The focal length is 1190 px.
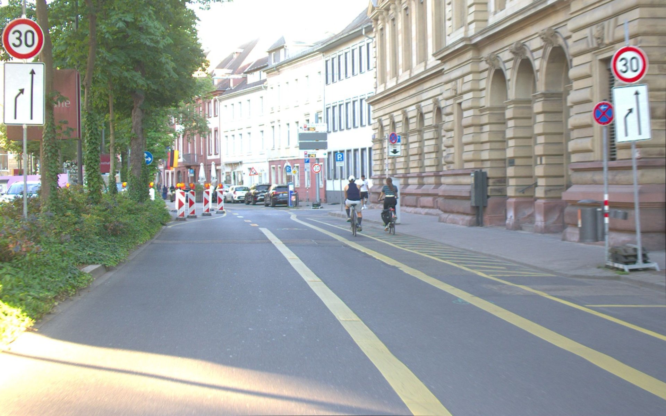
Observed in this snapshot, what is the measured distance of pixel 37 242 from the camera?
16.0 meters

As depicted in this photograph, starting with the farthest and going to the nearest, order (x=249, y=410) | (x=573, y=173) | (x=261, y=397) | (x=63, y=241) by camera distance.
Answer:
1. (x=573, y=173)
2. (x=63, y=241)
3. (x=261, y=397)
4. (x=249, y=410)

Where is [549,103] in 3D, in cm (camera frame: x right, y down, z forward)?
(559, -256, 3041)

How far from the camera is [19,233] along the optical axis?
14302 millimetres

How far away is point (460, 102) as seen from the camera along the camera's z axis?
40.0 m

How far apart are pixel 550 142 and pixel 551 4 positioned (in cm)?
363

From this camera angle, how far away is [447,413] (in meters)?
7.87

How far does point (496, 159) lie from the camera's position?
36079 mm

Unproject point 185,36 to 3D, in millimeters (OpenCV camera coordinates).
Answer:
(-4456, -5094, 36391)

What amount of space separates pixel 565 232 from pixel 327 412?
74.1 feet

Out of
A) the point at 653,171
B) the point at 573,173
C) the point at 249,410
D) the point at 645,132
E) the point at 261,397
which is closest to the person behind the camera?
the point at 249,410

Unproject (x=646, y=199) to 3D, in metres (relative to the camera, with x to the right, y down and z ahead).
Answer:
(6.02, -0.07, 22.65)

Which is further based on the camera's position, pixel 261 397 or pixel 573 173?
pixel 573 173

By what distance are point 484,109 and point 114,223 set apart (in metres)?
16.6

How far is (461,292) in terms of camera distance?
1618 cm

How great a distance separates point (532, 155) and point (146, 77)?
35.5 ft

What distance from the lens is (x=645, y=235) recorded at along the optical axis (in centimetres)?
2280

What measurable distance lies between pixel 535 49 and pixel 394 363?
22927mm

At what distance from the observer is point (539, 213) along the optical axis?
108ft

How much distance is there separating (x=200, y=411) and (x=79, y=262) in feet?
26.2

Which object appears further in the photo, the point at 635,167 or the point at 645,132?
the point at 635,167

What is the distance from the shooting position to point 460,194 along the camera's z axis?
131ft
